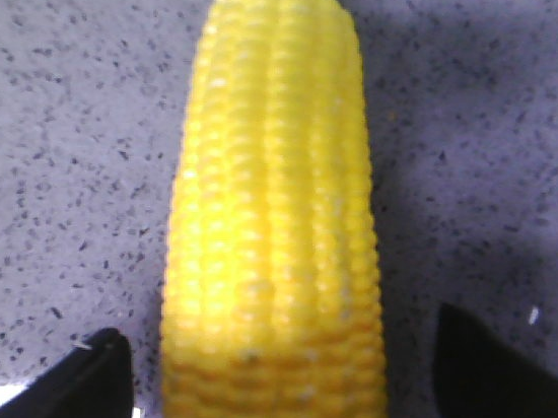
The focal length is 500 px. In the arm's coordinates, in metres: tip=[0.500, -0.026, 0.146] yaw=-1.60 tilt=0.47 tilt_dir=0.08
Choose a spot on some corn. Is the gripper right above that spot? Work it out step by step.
Corn: pixel (274, 362)
Going straight down, the gripper lands at: (289, 361)
Error right in the picture: about -0.001 m
Error up in the picture: about 0.003 m
Picture right, in the arm's axes = (cos(yaw), sin(yaw)) = (cos(-1.60), sin(-1.60)) = (-0.029, -1.000)
Picture up, in the arm's axes = (-sin(yaw), cos(yaw)) = (1.000, -0.029)
Move = error right * picture right + error up * picture up = -0.001 * (-0.029, -1.000) + 0.003 * (1.000, -0.029) = (0.003, 0.001) m
Goal = tip + move = (0.500, -0.026) + (0.003, 0.001) = (0.503, -0.025) m
Distance to move = sqrt(0.003^2 + 0.001^2) = 0.003 m
Lined up (within 0.02 m)? 0.003 < 0.02, so yes
